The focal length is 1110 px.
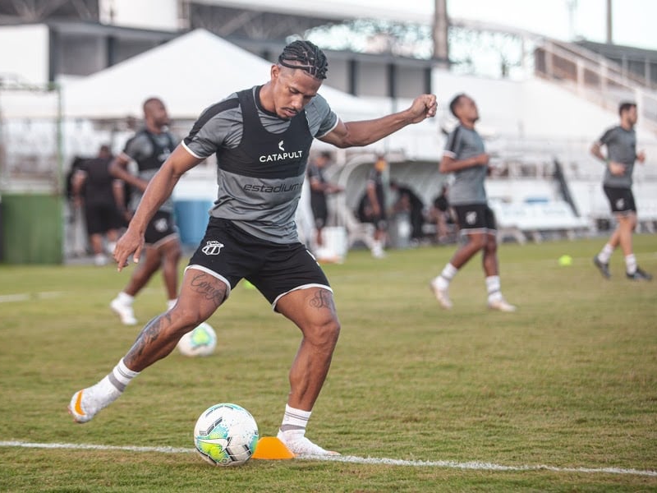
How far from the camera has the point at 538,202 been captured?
110ft

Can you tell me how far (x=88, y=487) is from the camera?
5.14m

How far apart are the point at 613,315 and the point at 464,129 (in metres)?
2.66

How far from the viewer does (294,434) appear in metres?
5.86

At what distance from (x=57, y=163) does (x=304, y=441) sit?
18.9m

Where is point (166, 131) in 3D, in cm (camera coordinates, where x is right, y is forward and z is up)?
(-169, 1155, 119)

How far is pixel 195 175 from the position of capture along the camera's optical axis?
89.6ft

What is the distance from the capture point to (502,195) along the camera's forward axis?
109 ft

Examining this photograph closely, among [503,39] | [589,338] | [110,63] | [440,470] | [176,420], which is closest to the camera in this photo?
[440,470]

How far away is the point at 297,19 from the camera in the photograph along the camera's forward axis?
170 ft

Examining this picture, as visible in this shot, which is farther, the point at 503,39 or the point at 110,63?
the point at 503,39

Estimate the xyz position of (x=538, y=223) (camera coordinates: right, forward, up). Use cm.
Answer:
(605, 3211, 67)

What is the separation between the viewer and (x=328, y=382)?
828 centimetres

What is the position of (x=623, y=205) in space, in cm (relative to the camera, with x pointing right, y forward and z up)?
(425, 1605, 59)

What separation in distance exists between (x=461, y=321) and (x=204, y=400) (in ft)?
16.1

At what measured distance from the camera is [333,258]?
23.6 metres

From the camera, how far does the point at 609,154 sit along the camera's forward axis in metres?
16.1

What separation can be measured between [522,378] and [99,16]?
41.1 meters

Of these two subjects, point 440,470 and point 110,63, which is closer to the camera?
point 440,470

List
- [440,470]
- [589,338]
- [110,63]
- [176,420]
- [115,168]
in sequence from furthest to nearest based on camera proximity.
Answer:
[110,63]
[115,168]
[589,338]
[176,420]
[440,470]

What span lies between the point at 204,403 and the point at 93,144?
20.2 m

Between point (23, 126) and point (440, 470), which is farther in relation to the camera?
point (23, 126)

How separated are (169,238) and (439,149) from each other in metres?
22.5
